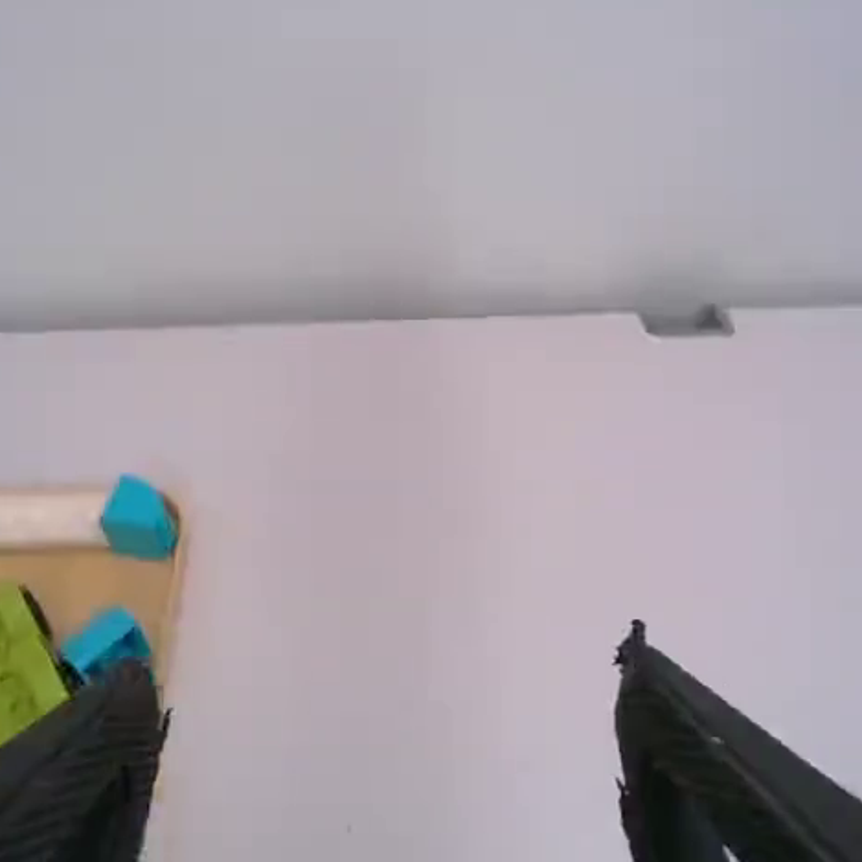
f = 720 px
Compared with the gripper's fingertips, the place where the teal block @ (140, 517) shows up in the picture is higher.
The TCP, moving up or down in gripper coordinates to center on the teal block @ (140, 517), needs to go 131 millimeters down.
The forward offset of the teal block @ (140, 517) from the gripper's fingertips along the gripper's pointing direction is 242 millimeters.
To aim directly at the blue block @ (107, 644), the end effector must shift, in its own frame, down.
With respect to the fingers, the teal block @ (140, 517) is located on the left.
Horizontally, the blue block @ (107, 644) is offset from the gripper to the left.
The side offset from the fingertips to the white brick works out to 201 millimeters to the left.
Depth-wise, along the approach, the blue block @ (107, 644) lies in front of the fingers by 175 millimeters.
